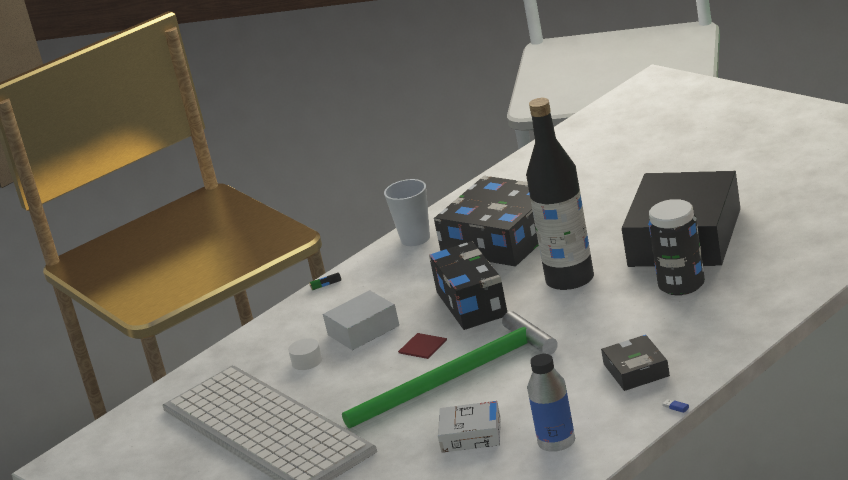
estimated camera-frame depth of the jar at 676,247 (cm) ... 297
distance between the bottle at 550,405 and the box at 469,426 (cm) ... 13
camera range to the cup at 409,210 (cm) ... 327
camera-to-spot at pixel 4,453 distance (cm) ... 434
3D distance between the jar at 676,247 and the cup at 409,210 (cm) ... 50
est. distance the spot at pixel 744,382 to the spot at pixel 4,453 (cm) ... 205
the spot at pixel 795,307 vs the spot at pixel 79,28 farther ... spot at pixel 79,28
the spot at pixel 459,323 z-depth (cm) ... 306
